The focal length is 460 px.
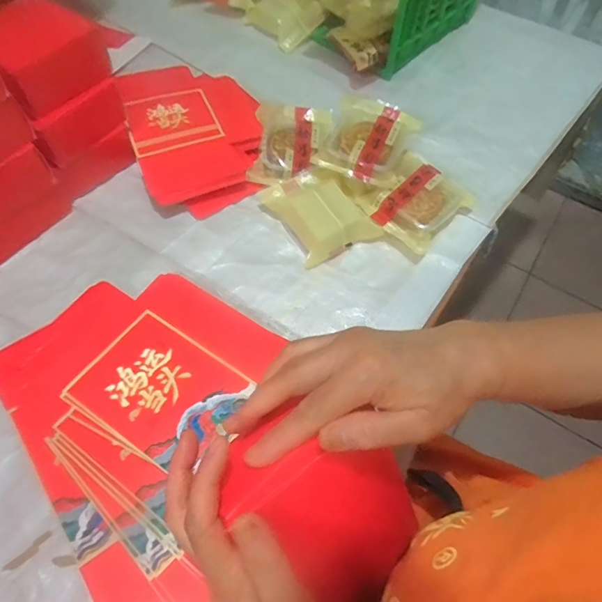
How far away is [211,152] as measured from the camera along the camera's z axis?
1.981 ft

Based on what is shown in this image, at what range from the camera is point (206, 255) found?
56.2 cm

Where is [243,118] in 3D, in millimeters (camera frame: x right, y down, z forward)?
(-80, -255, 641)

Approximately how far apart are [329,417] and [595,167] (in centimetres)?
150.0

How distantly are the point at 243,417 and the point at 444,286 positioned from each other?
0.352 metres

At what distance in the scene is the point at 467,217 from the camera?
1.981 feet

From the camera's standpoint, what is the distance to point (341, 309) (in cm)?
52.8

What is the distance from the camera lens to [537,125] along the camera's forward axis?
694 mm

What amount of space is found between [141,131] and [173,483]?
1.603 feet

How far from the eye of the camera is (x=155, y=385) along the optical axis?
0.458m

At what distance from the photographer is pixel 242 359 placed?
483 mm

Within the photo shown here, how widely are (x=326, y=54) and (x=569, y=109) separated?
39.1 cm

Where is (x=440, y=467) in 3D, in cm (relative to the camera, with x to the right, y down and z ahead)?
(15.2, 18.1, 50.0)

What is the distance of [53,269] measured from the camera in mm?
543

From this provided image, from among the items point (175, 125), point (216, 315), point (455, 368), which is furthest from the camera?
point (175, 125)

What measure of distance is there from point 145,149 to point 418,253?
1.222ft

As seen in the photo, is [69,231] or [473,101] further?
[473,101]

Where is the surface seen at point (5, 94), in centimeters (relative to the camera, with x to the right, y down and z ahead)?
(-28.7, -20.1, 44.7)

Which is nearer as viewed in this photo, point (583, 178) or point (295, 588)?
point (295, 588)

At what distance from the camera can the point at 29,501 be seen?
416 mm

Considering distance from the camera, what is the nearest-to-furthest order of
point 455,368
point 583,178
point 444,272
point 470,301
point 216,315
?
point 455,368 < point 216,315 < point 444,272 < point 470,301 < point 583,178

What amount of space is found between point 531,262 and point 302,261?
1.042 meters

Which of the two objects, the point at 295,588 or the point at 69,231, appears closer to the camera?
the point at 295,588
